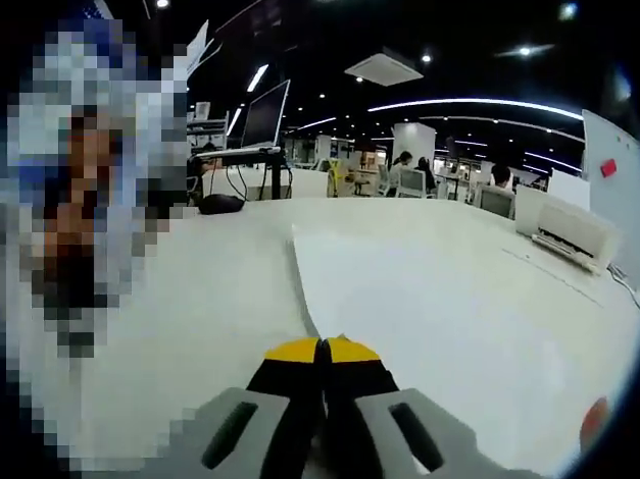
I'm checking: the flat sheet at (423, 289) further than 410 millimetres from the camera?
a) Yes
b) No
b)
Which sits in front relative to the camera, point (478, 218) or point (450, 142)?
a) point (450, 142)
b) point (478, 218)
b)
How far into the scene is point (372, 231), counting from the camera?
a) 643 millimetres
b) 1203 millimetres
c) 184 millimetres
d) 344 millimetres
d)
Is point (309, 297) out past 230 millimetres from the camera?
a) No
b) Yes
a)
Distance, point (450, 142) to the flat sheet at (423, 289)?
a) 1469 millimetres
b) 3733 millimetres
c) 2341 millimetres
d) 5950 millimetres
b)
